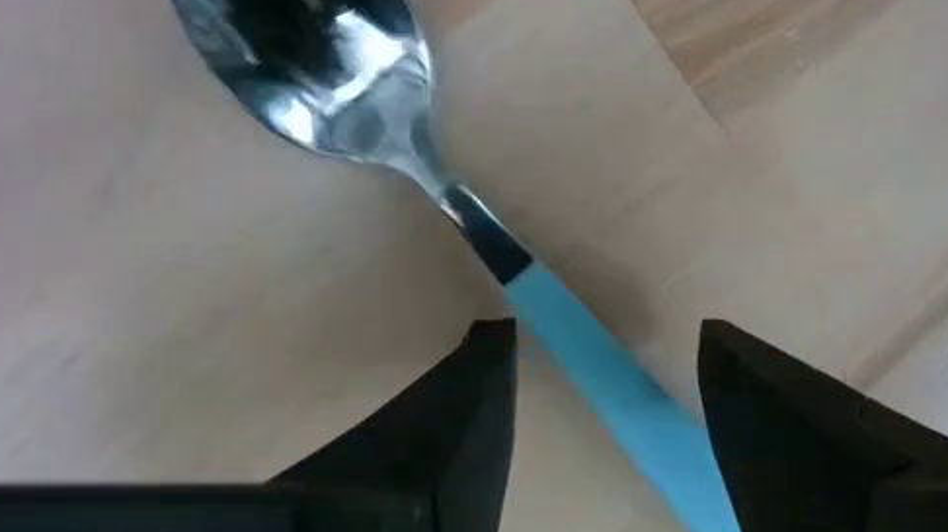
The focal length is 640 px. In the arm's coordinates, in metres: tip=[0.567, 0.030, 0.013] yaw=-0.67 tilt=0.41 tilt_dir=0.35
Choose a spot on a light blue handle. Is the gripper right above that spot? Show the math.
Light blue handle: pixel (658, 433)
Where the gripper would land: (620, 350)
Offset right in the image ~ 0.007 m
Offset up in the image ~ -0.016 m
Image right, in the arm's axes = (cos(yaw), sin(yaw)) = (cos(-0.67), sin(-0.67)) = (0.784, -0.621)
Image up, in the arm's axes = (-sin(yaw), cos(yaw)) = (0.621, 0.784)
Move = offset right * image right + offset up * image up = 0.007 * (0.784, -0.621) + (-0.016) * (0.621, 0.784) = (-0.004, -0.017) m
Target = tip + move = (0.567, 0.030) + (-0.004, -0.017) = (0.563, 0.013) m
Length of the move = sqrt((-0.004)**2 + (-0.017)**2) = 0.017 m
Lined up (within 0.02 m)? 0.017 < 0.02, so yes
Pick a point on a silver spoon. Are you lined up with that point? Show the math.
Silver spoon: pixel (303, 32)
Where the gripper would land: (620, 350)
Offset right in the image ~ -0.051 m
Offset up in the image ~ 0.049 m
Image right, in the arm's axes = (cos(yaw), sin(yaw)) = (cos(-0.67), sin(-0.67)) = (0.784, -0.621)
Image up, in the arm's axes = (-sin(yaw), cos(yaw)) = (0.621, 0.784)
Move = offset right * image right + offset up * image up = -0.051 * (0.784, -0.621) + 0.049 * (0.621, 0.784) = (-0.010, 0.070) m
Target = tip + move = (0.567, 0.030) + (-0.010, 0.070) = (0.557, 0.100) m
Length of the move = sqrt((-0.010)**2 + 0.070**2) = 0.071 m
Lined up (within 0.02 m)? 0.071 >= 0.02, so no
